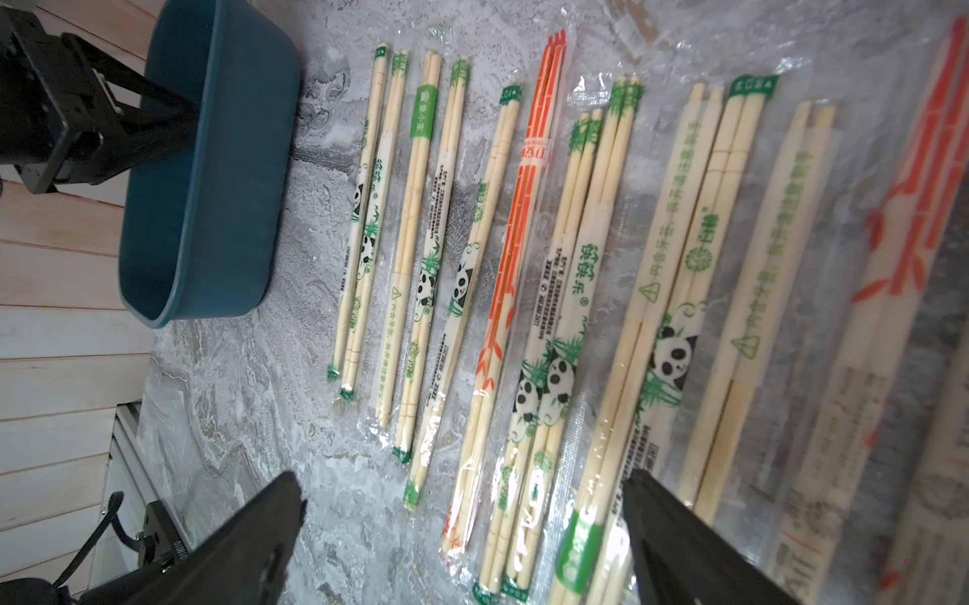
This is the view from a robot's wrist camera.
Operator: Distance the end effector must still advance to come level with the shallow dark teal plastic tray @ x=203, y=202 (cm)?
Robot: For the fingertips to be even with the shallow dark teal plastic tray @ x=203, y=202, the arm must advance 16.4 cm.
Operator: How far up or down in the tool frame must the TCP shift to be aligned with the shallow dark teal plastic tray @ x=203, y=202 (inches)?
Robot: The up/down offset of the shallow dark teal plastic tray @ x=203, y=202 from the tool axis, in the gripper frame, is 1.6 in up.
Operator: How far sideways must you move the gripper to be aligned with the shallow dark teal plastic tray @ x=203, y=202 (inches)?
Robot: With respect to the gripper tips, the lateral displacement of the shallow dark teal plastic tray @ x=203, y=202 is 7.0 in to the left.
